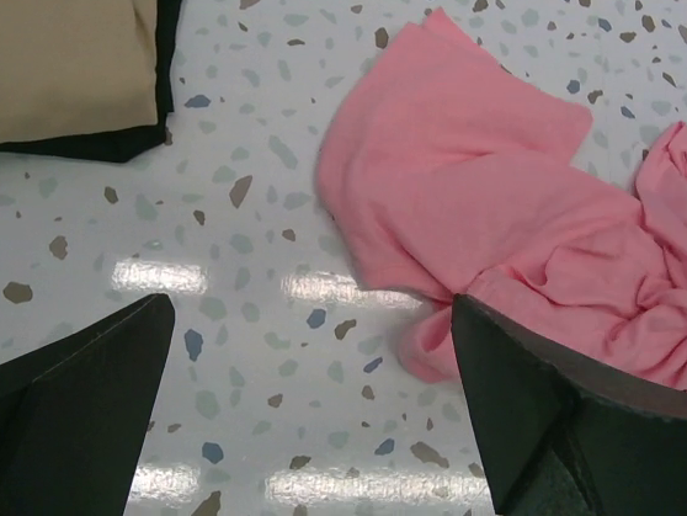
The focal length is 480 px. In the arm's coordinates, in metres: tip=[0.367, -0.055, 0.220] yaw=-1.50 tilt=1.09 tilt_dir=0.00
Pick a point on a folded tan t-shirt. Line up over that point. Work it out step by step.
Folded tan t-shirt: at (33, 28)
Spot straight below the gripper: (280, 327)
Error right in the picture ≈ -0.165 m
Error up in the picture ≈ 0.183 m
Picture right, in the arm's axes = (cos(yaw), sin(yaw)) = (cos(-1.50), sin(-1.50)) = (0.071, -0.997)
Picture up, in the arm's axes = (-sin(yaw), cos(yaw)) = (0.997, 0.071)
Move = error right * picture right + error up * picture up = -0.165 * (0.071, -0.997) + 0.183 * (0.997, 0.071) = (0.171, 0.177) m
New position = tip + move = (0.367, -0.055) + (0.171, 0.177) = (0.538, 0.122) m
Length of the move = sqrt(0.171^2 + 0.177^2) = 0.246 m
Lined up before the move (within 0.02 m)? 0.246 >= 0.02, so no
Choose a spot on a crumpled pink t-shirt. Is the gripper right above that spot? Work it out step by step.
Crumpled pink t-shirt: at (514, 208)
Spot straight below the gripper: (280, 327)
Error right in the picture ≈ 0.183 m
Error up in the picture ≈ 0.092 m
Picture right, in the arm's axes = (cos(yaw), sin(yaw)) = (cos(-1.50), sin(-1.50)) = (0.071, -0.997)
Picture up, in the arm's axes = (-sin(yaw), cos(yaw)) = (0.997, 0.071)
Move = error right * picture right + error up * picture up = 0.183 * (0.071, -0.997) + 0.092 * (0.997, 0.071) = (0.105, -0.176) m
New position = tip + move = (0.367, -0.055) + (0.105, -0.176) = (0.472, -0.231) m
Length of the move = sqrt(0.105^2 + (-0.176)^2) = 0.205 m
Lined up (within 0.02 m)? 0.205 >= 0.02, so no
